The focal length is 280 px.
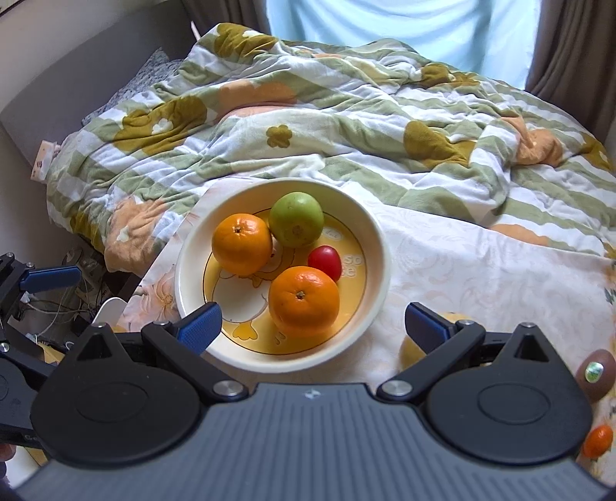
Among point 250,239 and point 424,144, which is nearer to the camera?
point 250,239

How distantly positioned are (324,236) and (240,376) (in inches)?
6.13

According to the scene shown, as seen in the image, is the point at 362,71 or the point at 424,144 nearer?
the point at 424,144

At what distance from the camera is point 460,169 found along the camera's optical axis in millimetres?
494

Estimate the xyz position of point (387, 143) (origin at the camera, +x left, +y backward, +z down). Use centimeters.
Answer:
(-17.2, -60.9, -20.9)

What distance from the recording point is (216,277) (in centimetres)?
27.1

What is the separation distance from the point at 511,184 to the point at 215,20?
141.9cm

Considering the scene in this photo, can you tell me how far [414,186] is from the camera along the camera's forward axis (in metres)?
0.538

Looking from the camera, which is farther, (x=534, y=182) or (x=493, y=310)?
(x=534, y=182)

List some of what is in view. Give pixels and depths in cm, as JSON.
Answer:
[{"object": "cloth", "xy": [481, 269], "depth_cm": 25.0}, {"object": "bowl", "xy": [379, 239], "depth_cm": 24.6}, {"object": "green fruit", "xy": [296, 218], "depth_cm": 25.2}]

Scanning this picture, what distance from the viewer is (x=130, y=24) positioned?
816 mm

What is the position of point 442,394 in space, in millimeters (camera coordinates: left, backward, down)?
(-29, -51, 34)

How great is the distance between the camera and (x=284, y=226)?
0.835ft

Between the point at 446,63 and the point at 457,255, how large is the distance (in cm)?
109.9

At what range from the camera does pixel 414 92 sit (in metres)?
0.796

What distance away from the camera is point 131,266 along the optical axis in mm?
577

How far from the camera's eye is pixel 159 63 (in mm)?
989

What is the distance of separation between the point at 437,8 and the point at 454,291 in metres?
1.287
